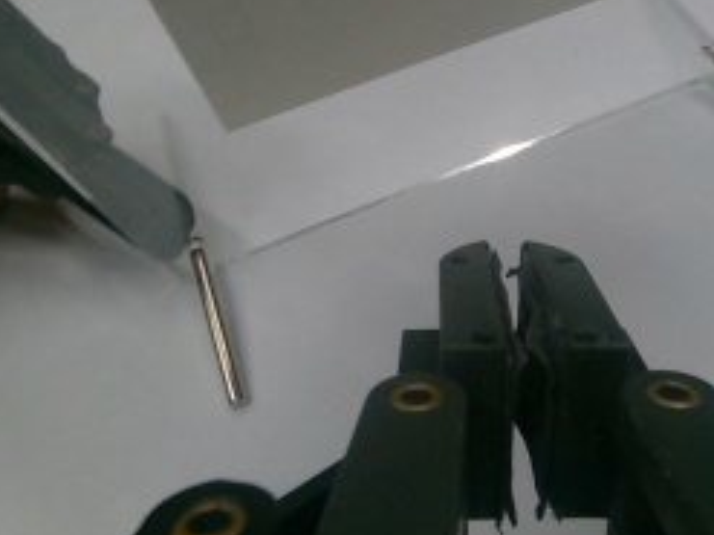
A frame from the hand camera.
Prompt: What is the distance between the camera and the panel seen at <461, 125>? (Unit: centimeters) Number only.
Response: 26.4

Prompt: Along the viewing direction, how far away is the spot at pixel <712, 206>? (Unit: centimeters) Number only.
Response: 20.3

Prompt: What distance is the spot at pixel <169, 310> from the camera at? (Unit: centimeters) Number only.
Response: 24.0

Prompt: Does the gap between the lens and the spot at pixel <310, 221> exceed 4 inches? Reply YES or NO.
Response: YES

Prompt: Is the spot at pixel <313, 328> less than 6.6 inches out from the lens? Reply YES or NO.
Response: NO

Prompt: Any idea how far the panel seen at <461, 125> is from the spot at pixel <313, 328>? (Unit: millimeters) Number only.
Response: 110

